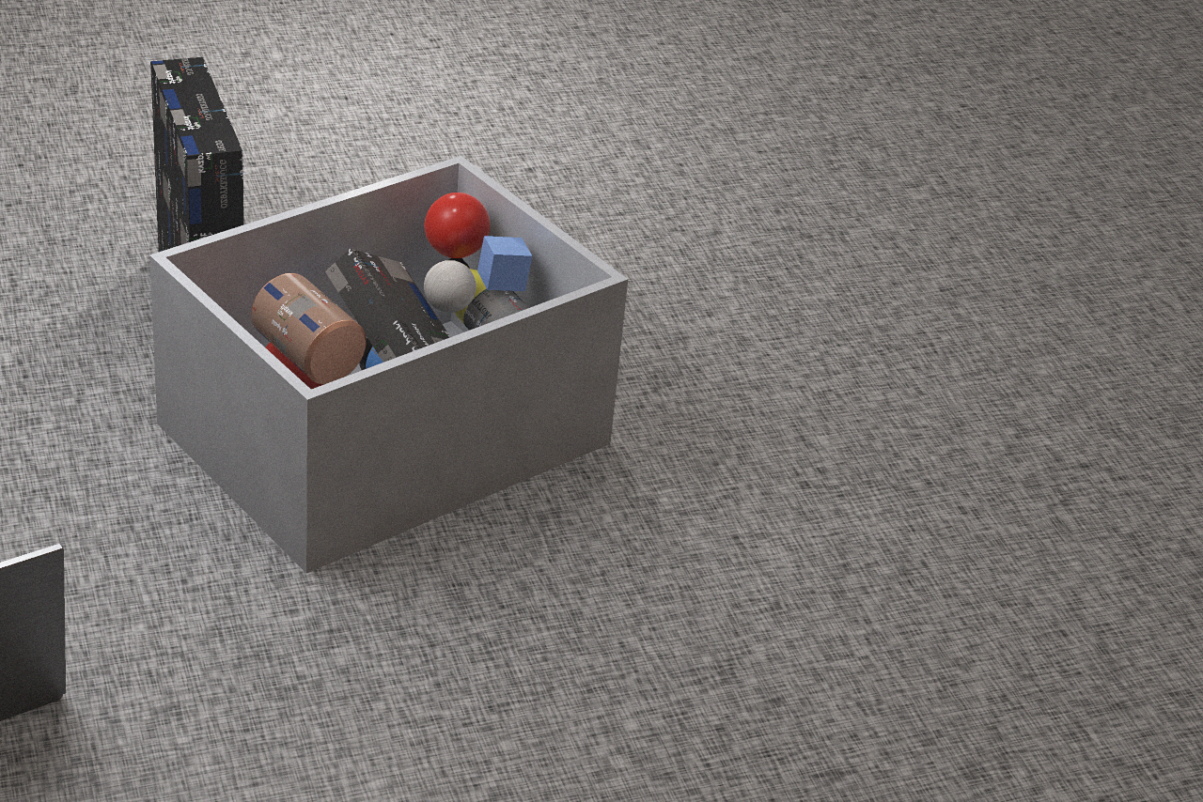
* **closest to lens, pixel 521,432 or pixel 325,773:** pixel 325,773
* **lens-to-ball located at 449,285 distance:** 2.37 metres
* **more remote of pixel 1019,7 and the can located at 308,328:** pixel 1019,7
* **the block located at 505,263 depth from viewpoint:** 2.39 metres
